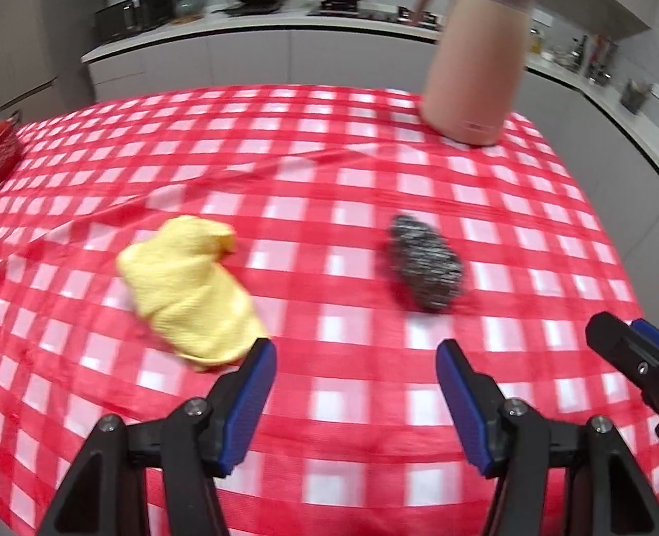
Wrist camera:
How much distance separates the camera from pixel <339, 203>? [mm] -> 293
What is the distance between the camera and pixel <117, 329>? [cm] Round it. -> 21
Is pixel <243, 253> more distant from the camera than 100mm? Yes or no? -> yes
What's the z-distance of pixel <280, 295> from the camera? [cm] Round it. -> 23
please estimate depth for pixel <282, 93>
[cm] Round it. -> 44
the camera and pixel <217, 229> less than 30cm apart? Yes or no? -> yes
